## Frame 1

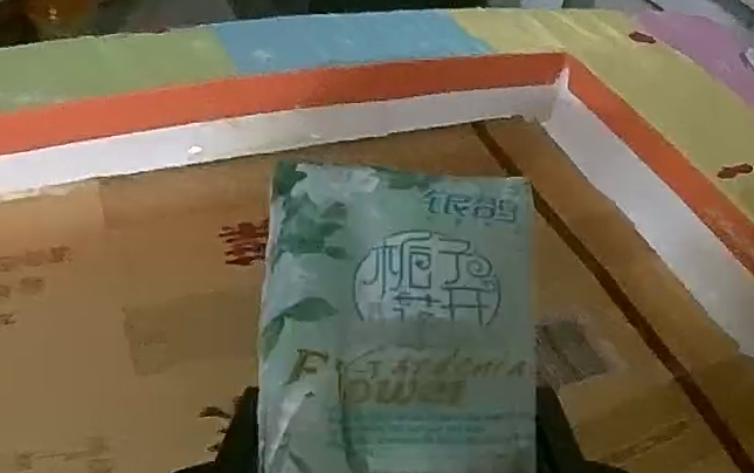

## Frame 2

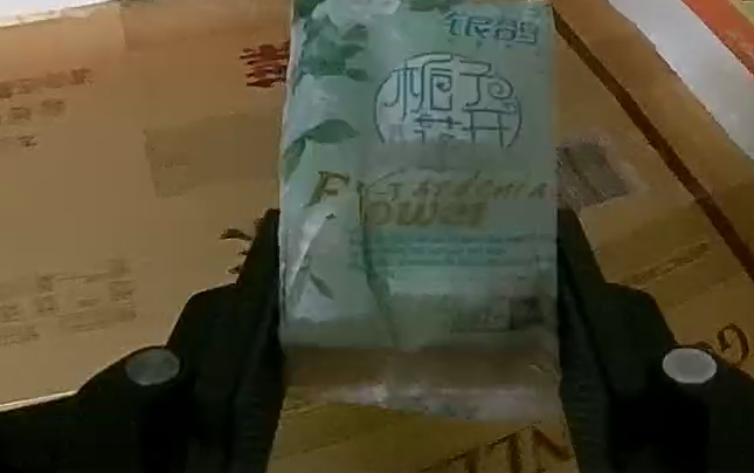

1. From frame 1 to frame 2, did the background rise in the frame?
yes
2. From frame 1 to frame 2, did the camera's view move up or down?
down
